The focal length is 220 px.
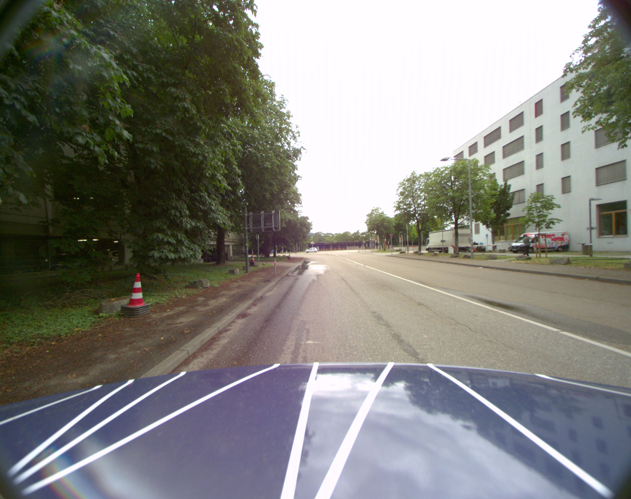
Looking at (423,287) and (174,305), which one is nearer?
(174,305)

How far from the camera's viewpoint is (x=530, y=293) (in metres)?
7.04

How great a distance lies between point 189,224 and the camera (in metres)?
7.73

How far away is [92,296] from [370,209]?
52.3 m

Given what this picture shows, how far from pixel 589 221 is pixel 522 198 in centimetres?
872

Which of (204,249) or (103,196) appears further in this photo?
(204,249)

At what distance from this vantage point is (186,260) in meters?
7.08

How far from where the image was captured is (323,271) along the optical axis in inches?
645

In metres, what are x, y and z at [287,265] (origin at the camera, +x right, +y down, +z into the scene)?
(-3.08, 1.40, 23.18)

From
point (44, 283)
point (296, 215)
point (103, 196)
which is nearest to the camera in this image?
point (103, 196)

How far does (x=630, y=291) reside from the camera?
6.84 m

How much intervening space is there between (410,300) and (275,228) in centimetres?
956

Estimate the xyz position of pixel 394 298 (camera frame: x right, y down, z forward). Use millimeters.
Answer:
(2513, 1503, 7153)

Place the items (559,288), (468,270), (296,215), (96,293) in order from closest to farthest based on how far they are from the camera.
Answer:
(96,293), (559,288), (468,270), (296,215)

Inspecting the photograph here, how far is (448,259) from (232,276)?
1853 cm

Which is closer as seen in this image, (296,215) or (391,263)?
(391,263)

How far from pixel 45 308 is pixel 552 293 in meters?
14.5

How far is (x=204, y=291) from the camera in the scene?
8.55 meters

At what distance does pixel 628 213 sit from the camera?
68.6 ft

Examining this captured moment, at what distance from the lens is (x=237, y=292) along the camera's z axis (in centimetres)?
866

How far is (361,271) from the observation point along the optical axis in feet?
50.4

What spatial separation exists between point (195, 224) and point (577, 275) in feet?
50.7

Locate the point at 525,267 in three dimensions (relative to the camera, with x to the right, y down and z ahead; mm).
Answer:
(11736, 859, 12453)
